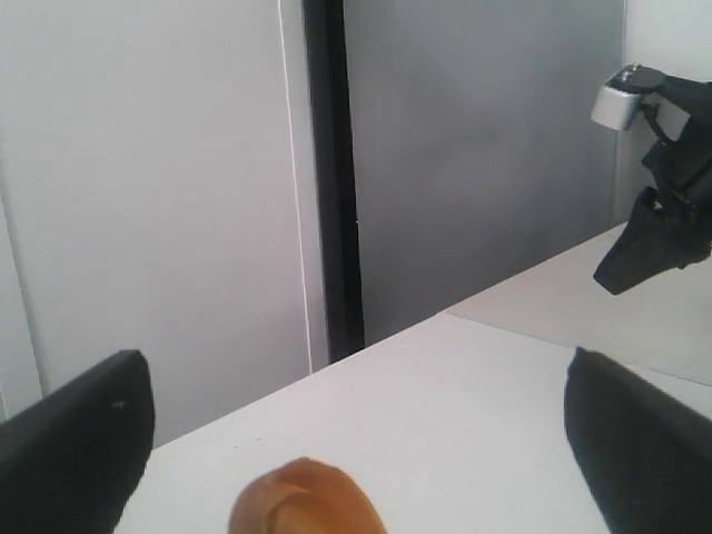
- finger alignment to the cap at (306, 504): 1.2 centimetres left, then 2.1 centimetres down.
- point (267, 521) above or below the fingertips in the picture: Below.
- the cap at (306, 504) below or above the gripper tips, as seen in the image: Below.
